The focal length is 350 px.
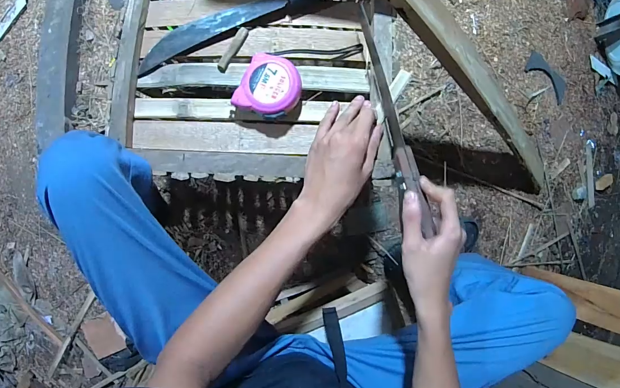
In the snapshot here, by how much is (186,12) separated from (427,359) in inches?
22.24

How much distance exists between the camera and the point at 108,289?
0.327 m

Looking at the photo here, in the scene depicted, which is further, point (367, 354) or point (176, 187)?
point (176, 187)

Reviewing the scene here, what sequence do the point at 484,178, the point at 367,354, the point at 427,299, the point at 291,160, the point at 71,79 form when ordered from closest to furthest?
the point at 427,299, the point at 291,160, the point at 367,354, the point at 71,79, the point at 484,178

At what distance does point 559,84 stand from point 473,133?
46.3 cm

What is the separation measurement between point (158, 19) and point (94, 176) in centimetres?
27.3

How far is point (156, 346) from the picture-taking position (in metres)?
0.370

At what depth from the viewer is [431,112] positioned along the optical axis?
882mm

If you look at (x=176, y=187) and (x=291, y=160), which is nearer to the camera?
(x=291, y=160)

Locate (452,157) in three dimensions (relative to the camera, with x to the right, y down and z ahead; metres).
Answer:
(0.389, -0.094, 0.889)

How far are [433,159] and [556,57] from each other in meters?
0.681

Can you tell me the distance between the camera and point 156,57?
42.6 centimetres

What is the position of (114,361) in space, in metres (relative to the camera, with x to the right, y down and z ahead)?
(-0.524, 0.465, 0.746)

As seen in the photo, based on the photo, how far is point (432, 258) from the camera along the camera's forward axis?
35.3cm

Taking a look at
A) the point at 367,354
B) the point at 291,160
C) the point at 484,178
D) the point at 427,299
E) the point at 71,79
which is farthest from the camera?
the point at 484,178

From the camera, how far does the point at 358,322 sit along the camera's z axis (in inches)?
25.27

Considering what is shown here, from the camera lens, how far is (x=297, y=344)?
49.9 centimetres

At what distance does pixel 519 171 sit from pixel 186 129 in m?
0.952

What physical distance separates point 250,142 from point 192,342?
0.262 metres

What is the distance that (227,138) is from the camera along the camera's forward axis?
449 millimetres

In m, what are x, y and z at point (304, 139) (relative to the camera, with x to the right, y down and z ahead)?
(-0.007, -0.072, 0.454)

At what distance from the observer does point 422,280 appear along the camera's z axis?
356mm

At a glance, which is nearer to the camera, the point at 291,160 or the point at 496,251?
the point at 291,160
